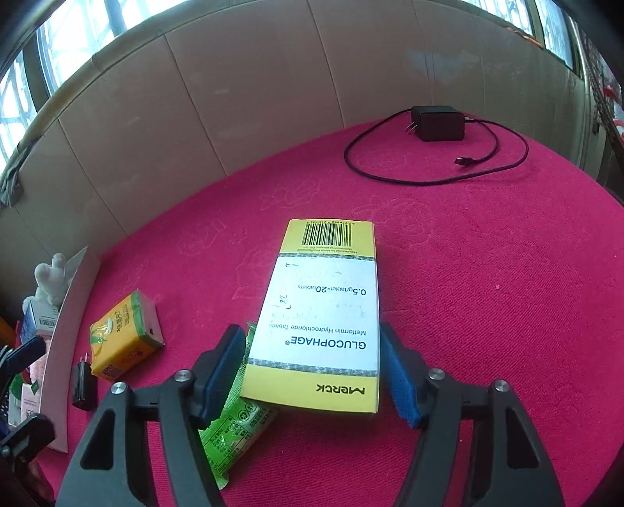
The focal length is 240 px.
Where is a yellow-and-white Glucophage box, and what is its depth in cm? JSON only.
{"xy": [323, 323], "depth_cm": 10.5}
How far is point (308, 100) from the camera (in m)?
0.29
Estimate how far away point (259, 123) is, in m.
0.29
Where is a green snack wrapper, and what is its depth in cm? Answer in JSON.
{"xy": [230, 433], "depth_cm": 9.5}
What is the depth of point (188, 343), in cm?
15.2
